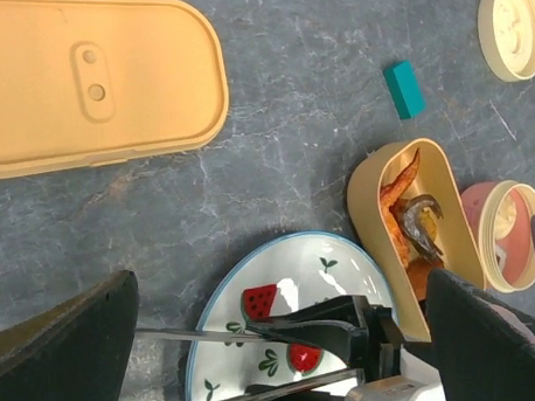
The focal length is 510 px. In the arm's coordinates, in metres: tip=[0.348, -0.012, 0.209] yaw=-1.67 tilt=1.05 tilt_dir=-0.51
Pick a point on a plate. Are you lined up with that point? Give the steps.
Plate: at (320, 269)
Where the gripper would land if lowered straight down: (96, 254)
Offset right in the image ≈ 0.178 m
Offset up in the image ≈ -0.017 m
Image right, in the arm's axes = (cos(yaw), sin(yaw)) = (cos(-1.67), sin(-1.67)) = (-0.099, -0.995)
Image up, in the arm's axes = (-sin(yaw), cos(yaw)) = (0.995, -0.099)
Move = offset right × image right + offset up × image up = 0.178 × (-0.099, -0.995) + (-0.017) × (0.995, -0.099) = (-0.035, -0.175) m
Target = tip + move = (0.348, -0.012) + (-0.035, -0.175) = (0.313, -0.187) m
Distance to move = √((-0.035)² + (-0.175)²) = 0.178 m
Lined up (within 0.02 m)? 0.178 ≥ 0.02, so no
